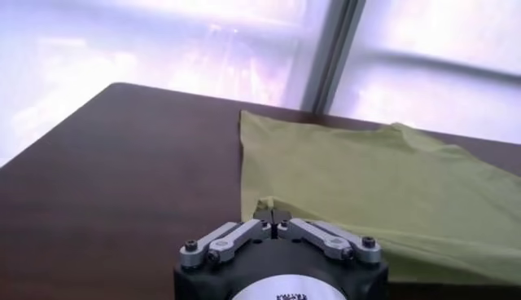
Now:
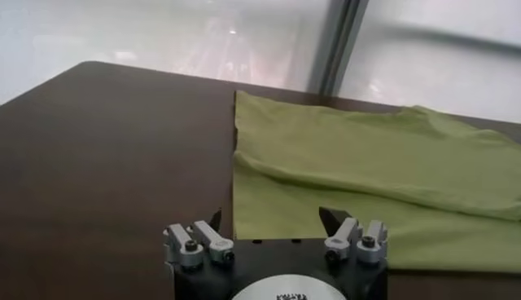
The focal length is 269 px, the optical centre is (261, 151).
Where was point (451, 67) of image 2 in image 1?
[430, 87]
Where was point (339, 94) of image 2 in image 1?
[329, 112]
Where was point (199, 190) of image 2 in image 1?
[213, 194]
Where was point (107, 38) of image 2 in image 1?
[126, 59]
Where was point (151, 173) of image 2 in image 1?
[176, 181]
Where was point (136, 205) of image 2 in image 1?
[167, 206]
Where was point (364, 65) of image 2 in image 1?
[353, 84]
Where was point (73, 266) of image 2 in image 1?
[129, 248]
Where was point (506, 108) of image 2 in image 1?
[480, 123]
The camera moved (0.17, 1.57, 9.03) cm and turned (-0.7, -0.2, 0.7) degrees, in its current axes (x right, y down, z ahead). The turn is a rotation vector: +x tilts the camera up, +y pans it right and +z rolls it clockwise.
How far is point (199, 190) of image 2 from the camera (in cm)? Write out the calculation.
In image 1: (213, 194)
Lens distortion: small
Corrected for the turn = (213, 194) rotated by (0.7, 0.2, -0.7) degrees = (215, 191)
Disparity in x = 215 - 199 = 16 px
Pixels from centre = 215 - 261 = -46 px
Depth = (focal length × move right - pixels from centre × move ahead) / disparity = (269 × 0.17 - (-46) × 9.03) / 16 = (45.73 - (-415.38)) / 16 = 461.11 / 16 = 28.8 cm
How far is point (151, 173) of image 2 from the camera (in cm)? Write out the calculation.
In image 1: (176, 181)
Lens distortion: small
Corrected for the turn = (176, 181) rotated by (0.7, 0.2, -0.7) degrees = (177, 179)
Disparity in x = 177 - 151 = 26 px
Pixels from centre = 177 - 261 = -84 px
Depth = (focal length × move right - pixels from centre × move ahead) / disparity = (269 × 0.17 - (-84) × 9.03) / 26 = (45.73 - (-758.52)) / 26 = 804.25 / 26 = 30.9 cm
